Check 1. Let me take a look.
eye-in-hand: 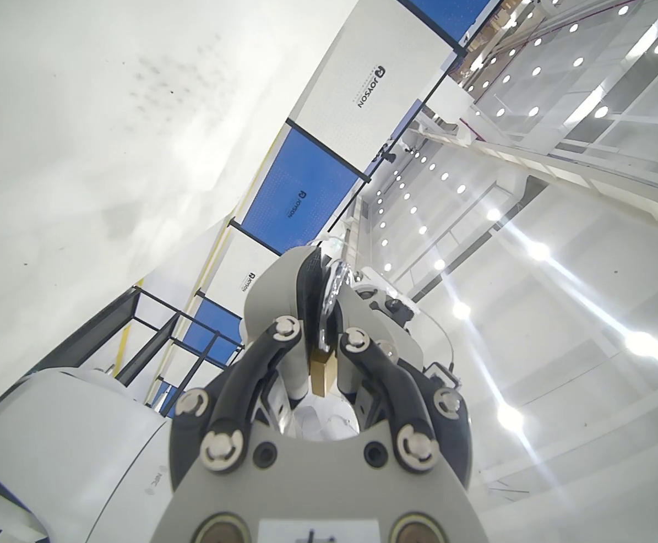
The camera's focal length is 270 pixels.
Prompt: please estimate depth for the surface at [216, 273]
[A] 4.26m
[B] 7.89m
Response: A

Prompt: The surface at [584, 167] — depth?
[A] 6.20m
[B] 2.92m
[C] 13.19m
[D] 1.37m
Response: A

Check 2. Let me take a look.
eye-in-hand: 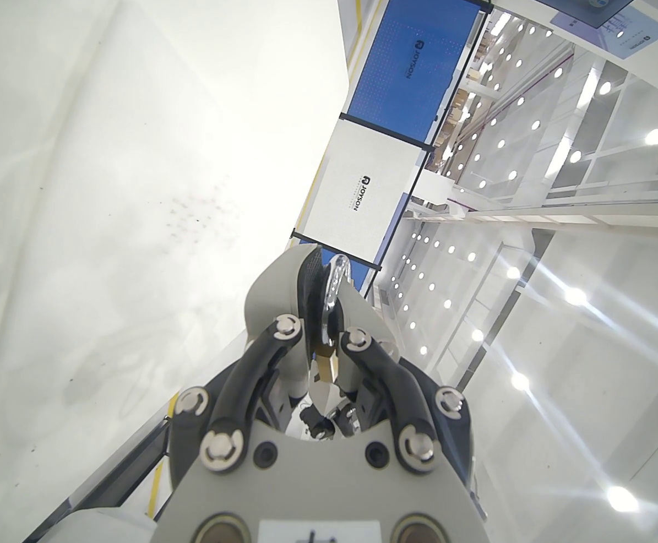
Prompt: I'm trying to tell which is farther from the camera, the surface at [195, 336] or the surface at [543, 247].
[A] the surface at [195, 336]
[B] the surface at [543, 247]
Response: B

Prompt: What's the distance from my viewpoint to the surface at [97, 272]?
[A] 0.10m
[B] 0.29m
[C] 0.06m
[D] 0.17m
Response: D

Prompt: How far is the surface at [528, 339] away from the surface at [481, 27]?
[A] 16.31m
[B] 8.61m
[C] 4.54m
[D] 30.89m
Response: B

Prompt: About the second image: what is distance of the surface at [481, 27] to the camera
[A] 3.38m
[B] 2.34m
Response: B

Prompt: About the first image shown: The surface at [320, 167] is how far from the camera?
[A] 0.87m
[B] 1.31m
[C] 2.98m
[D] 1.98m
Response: C

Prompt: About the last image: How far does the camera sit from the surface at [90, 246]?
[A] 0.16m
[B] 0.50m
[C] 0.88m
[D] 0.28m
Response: A

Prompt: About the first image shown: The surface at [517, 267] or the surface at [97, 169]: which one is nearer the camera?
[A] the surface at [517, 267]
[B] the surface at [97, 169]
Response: B

